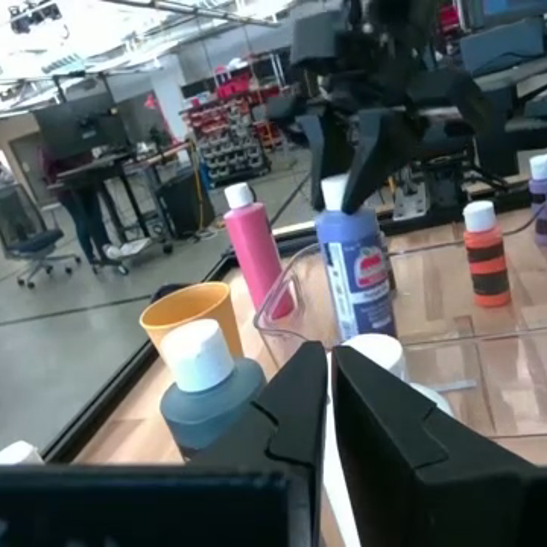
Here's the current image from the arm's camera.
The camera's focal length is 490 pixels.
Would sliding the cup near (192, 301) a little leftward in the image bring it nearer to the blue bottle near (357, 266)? No
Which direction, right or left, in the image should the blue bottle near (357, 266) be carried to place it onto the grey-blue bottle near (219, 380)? Left
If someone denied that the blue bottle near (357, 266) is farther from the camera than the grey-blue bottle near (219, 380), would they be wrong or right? Wrong
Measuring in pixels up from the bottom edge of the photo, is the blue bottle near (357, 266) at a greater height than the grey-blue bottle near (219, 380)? Yes
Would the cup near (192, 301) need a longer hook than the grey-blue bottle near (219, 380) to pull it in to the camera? Yes
